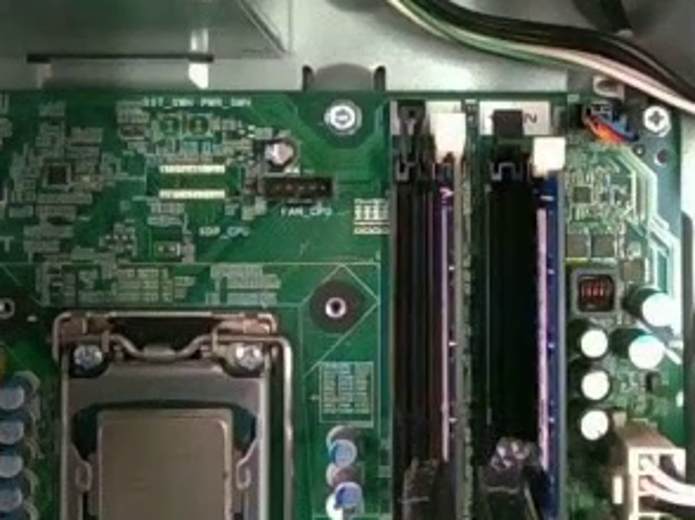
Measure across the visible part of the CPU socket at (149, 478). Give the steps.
Physical size ~ 4.5 cm
Edge pixels: (62, 478), (268, 478)
Size in pixels = 268 - 62 = 206 px
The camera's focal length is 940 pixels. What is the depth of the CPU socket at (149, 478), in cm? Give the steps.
Depth = focal length * physical size / size in pixels = 940 * 4.5 / 206 = 20.5 cm
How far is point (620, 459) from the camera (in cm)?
19.7
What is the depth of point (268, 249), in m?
0.214
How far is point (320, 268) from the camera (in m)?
0.215
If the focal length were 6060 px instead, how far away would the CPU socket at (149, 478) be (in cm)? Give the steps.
Depth = focal length * physical size / size in pixels = 6060 * 4.5 / 206 = 132.4 cm
